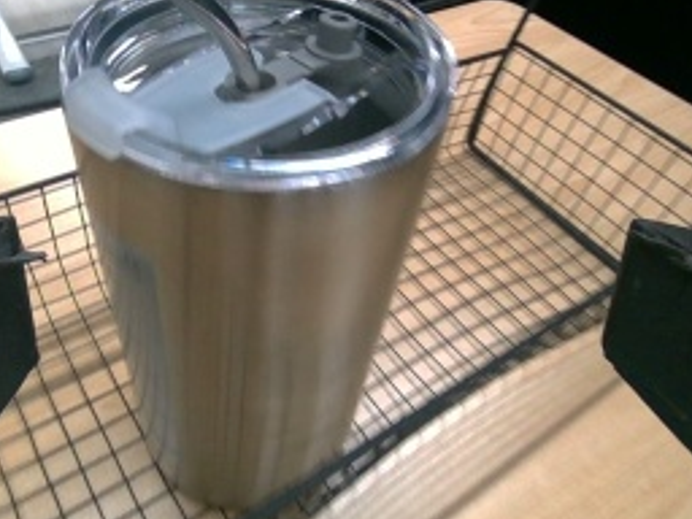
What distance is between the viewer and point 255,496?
0.671 feet

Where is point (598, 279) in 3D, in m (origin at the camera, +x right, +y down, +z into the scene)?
(0.134, 0.011, 0.332)

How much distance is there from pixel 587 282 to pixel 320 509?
0.192 m

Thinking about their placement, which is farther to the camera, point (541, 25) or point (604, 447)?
point (541, 25)

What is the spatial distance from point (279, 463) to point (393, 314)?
4.75 inches

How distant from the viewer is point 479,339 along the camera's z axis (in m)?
0.292

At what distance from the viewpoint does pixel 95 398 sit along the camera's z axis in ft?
0.780

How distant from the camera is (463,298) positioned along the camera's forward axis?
30.7 cm

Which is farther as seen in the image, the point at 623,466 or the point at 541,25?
the point at 541,25

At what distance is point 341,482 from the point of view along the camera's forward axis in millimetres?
232

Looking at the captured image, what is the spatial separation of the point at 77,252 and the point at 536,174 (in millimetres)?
280

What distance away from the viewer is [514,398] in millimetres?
273

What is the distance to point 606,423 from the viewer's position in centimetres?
27.4

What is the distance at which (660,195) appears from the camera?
0.389 metres

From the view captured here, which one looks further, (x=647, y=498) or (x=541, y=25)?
(x=541, y=25)

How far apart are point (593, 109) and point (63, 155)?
0.369 m

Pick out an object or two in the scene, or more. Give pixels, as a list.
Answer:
- basket mesh (574, 152)
- tumbler (263, 301)

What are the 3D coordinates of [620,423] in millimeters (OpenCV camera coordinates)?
(120, 72, 275)
